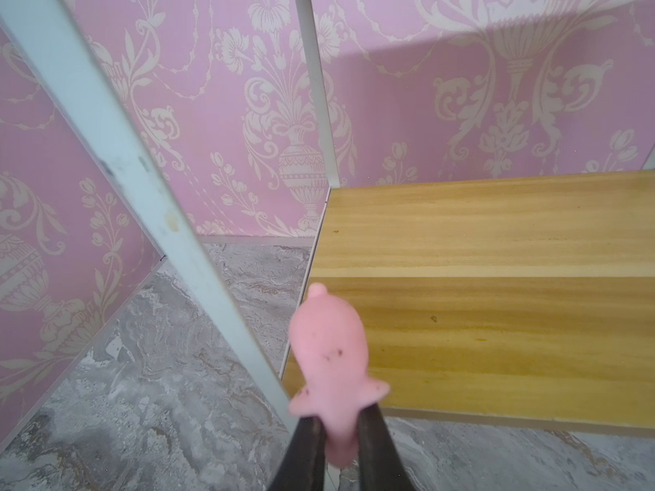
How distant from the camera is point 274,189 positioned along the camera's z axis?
477 mm

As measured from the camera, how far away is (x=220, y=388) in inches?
12.87

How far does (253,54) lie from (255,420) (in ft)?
1.33

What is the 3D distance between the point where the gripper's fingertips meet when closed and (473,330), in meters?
0.10

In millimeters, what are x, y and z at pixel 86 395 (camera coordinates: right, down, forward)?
(-291, 169, 347)

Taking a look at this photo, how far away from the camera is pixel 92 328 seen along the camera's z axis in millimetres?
476

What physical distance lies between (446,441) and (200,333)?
12.56 inches

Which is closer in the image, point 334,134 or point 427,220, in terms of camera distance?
point 427,220

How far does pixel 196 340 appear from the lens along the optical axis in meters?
0.38

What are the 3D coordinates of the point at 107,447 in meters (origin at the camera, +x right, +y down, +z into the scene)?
(-0.230, 0.197, 0.301)

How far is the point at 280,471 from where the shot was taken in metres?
0.06

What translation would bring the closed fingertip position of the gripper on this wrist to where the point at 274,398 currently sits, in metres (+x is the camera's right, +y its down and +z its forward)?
(-0.029, 0.019, 0.038)

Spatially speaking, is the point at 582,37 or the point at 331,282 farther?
the point at 582,37

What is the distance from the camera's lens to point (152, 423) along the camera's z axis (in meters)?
0.31

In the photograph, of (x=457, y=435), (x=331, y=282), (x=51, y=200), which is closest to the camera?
(x=331, y=282)

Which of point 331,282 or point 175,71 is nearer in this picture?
point 331,282

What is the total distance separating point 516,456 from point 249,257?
0.42 m

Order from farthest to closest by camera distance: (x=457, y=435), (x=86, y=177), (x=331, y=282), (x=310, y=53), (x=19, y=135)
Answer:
(x=86, y=177)
(x=19, y=135)
(x=457, y=435)
(x=310, y=53)
(x=331, y=282)

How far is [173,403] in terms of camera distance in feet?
1.06

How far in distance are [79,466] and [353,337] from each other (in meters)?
0.37

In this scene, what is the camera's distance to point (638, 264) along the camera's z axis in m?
0.16

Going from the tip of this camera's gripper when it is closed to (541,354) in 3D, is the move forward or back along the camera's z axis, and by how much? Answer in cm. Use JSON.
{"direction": "forward", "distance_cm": 4.1}

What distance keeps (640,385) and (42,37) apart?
222 mm

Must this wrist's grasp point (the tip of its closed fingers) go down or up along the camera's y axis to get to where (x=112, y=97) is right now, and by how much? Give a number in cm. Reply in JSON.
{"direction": "up", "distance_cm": 7.5}

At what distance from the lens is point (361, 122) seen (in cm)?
37.4

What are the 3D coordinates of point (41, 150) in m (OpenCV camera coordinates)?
(-0.404, -0.125, 0.403)

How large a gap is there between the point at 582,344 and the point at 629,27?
32.6cm
